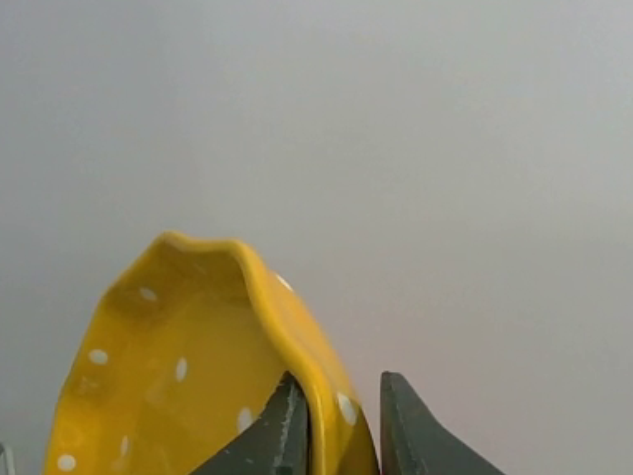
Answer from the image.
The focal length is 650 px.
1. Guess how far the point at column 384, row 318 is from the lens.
Roughly 35.6 cm
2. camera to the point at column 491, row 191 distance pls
Roughly 33.1 cm
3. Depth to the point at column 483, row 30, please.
Roughly 32.6 cm
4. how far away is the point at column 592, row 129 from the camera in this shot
Roughly 31.6 cm
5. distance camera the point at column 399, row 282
Roughly 35.1 cm
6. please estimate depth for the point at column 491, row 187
Roughly 33.1 cm
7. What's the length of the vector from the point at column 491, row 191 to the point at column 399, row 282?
Roughly 6.9 cm
